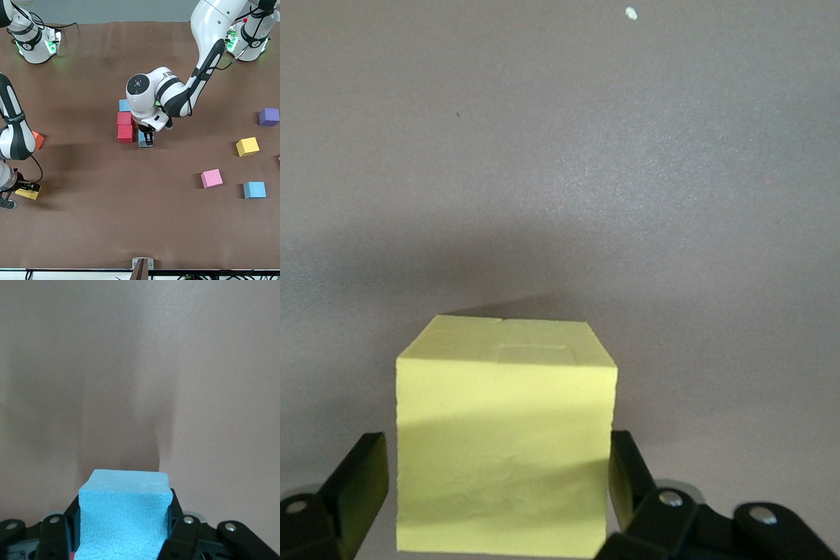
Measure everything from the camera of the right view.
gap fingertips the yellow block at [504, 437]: 3.9 centimeters.
